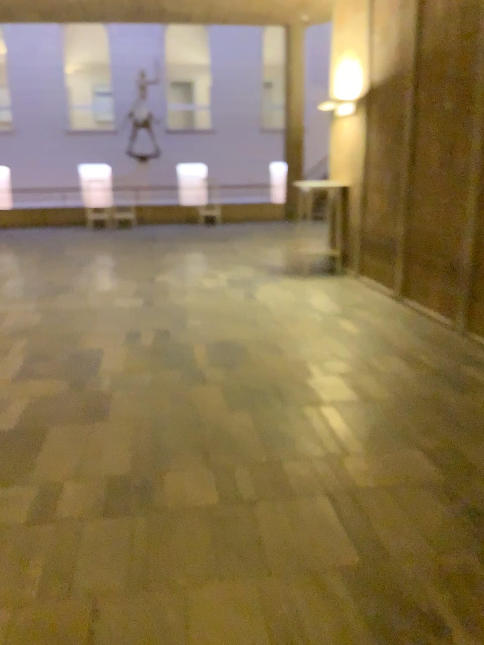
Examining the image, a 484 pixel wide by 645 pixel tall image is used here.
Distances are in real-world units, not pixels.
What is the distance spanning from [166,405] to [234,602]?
64.0 inches

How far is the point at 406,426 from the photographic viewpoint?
3.02m

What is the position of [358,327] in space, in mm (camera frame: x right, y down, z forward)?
(1034, 107, 4844)

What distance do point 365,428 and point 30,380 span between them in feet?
7.43

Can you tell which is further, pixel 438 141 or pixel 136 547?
pixel 438 141

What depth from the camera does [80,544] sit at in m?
2.09

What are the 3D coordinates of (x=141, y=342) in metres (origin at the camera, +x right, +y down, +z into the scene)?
(-0.82, 0.22, 4.49)

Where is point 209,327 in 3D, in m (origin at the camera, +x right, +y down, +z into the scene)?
(-0.28, 0.11, 4.86)

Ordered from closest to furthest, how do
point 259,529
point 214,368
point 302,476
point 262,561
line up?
1. point 262,561
2. point 259,529
3. point 302,476
4. point 214,368

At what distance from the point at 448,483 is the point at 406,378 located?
129 centimetres

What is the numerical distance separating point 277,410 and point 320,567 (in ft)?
4.37

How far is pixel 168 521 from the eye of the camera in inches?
87.2

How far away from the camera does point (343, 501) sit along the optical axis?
234cm

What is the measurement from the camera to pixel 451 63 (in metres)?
4.43

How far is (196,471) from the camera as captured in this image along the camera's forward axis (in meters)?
2.59

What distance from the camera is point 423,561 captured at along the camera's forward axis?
198 cm

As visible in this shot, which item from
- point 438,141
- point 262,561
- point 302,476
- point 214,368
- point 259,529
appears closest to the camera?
point 262,561

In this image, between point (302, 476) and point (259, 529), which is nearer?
point (259, 529)

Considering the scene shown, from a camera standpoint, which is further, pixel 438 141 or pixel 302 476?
pixel 438 141

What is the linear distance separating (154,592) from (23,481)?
1003 mm

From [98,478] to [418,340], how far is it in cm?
294

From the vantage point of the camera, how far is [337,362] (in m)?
4.00

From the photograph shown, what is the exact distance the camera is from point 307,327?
4.85 metres
